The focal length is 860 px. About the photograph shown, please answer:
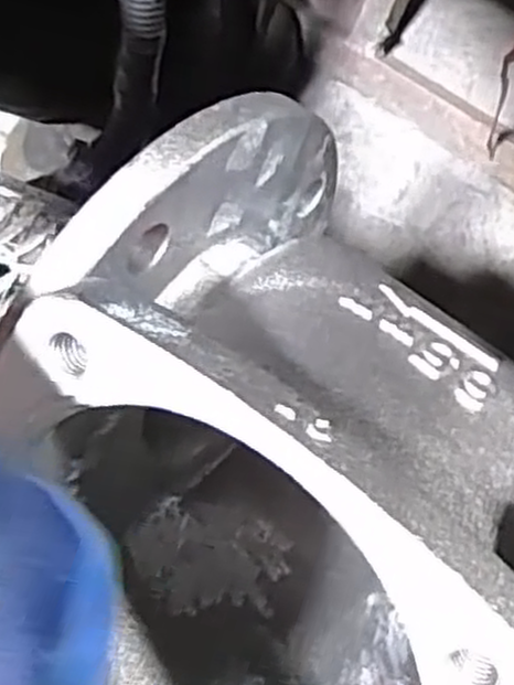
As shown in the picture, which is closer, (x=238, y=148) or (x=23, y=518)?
(x=23, y=518)

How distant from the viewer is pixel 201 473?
0.342m

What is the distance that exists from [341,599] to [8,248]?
0.239 metres

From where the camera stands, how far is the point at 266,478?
35.3cm

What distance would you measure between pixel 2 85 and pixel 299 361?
0.306 m

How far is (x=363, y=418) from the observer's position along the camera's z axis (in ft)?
0.673

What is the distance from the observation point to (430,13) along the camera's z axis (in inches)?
26.16

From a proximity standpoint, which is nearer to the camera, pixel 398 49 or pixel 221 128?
pixel 221 128

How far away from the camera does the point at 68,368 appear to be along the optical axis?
20.9 centimetres

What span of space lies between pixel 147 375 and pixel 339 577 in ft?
0.546

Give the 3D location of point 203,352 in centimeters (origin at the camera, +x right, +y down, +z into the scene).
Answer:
(-1.2, 0.2, 19.5)

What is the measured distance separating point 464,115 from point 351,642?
41.2cm

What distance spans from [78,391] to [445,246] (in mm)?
451

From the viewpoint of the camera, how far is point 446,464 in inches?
8.31

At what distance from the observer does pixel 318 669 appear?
0.298 meters

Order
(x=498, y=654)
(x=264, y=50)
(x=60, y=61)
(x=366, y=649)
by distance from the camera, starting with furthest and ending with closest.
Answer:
(x=264, y=50) → (x=60, y=61) → (x=366, y=649) → (x=498, y=654)

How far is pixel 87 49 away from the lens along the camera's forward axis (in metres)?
0.461

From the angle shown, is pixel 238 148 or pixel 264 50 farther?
pixel 264 50

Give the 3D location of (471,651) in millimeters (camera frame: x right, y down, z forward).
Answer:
(44, 64, 174)

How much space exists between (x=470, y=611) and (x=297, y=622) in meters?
0.151

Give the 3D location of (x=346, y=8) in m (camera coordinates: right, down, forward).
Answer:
(0.072, -0.266, 0.679)

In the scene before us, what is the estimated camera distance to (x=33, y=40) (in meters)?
0.439

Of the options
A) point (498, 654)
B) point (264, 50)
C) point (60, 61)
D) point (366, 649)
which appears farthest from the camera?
point (264, 50)
